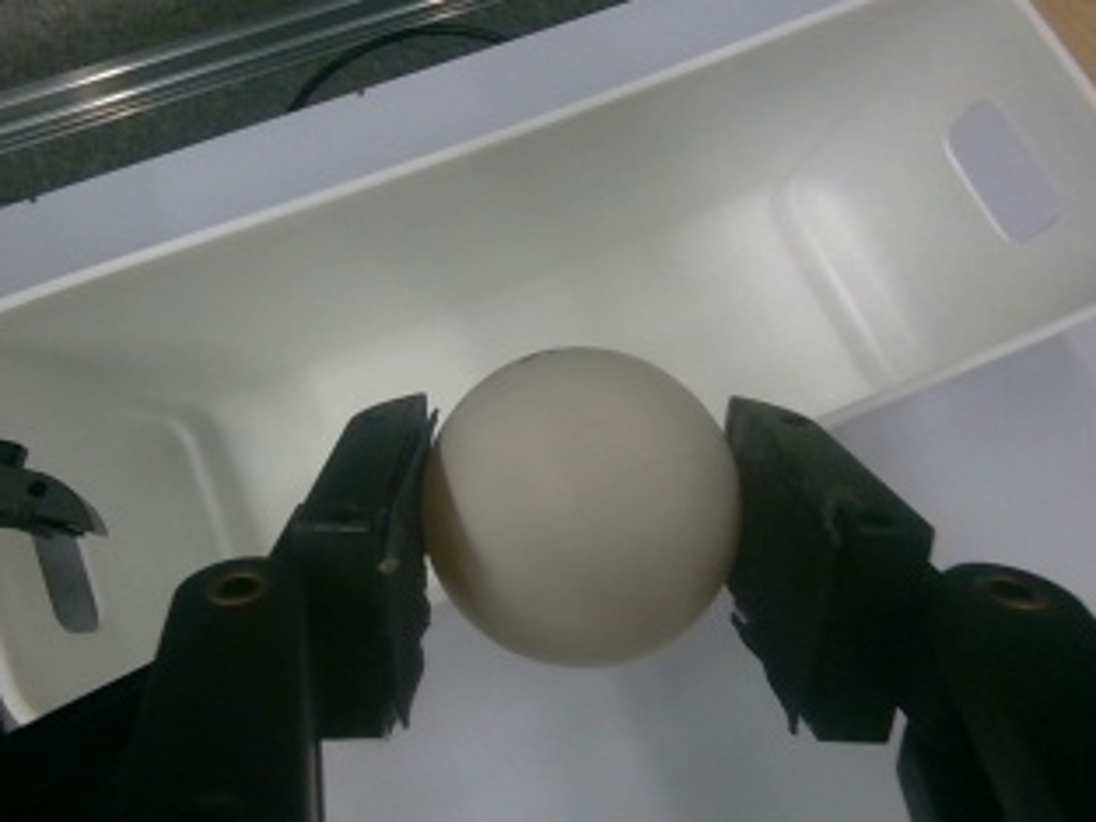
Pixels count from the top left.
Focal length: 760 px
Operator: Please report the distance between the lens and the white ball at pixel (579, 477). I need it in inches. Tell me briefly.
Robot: The white ball at pixel (579, 477) lies at roughly 3.4 inches from the camera.
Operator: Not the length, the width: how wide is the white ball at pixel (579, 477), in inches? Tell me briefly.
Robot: Width-wise, the white ball at pixel (579, 477) comes in at 1.5 inches.
